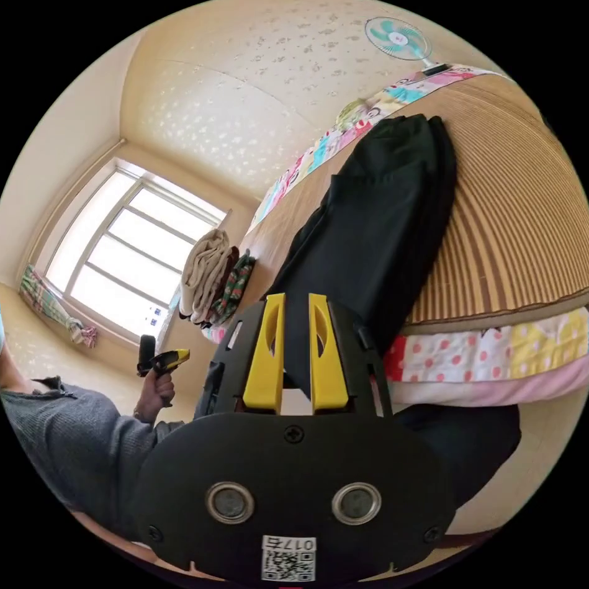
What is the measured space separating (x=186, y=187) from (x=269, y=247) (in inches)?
66.76

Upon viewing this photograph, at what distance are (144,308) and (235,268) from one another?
1351 millimetres

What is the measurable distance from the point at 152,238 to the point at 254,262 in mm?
1566

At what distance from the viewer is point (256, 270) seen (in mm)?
600

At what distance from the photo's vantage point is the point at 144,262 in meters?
1.307

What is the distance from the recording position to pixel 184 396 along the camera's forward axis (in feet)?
3.988

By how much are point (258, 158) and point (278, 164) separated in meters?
0.195

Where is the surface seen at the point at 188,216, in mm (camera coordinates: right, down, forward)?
(-1193, -891, 1635)

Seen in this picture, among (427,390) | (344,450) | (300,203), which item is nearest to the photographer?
(344,450)

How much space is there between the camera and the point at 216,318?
1.964 ft

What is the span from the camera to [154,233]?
139.9 cm

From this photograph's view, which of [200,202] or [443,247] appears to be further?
[200,202]

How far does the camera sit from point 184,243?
1577mm

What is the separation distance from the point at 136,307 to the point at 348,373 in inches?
73.47

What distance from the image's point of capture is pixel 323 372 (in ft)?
0.223

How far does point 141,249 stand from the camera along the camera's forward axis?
1.302 metres

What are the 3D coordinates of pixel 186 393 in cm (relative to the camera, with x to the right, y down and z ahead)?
(-99.2, 89.5, 124.9)

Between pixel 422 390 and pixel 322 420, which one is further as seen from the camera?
pixel 422 390

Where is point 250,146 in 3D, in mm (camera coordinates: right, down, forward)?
(-378, -1293, 1163)

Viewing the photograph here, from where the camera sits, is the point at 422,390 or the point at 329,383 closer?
the point at 329,383

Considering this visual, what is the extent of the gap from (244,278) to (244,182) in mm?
1499

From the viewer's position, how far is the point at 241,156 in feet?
4.160

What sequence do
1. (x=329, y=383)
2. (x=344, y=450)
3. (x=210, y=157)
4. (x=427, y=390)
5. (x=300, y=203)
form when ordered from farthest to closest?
1. (x=210, y=157)
2. (x=300, y=203)
3. (x=427, y=390)
4. (x=329, y=383)
5. (x=344, y=450)
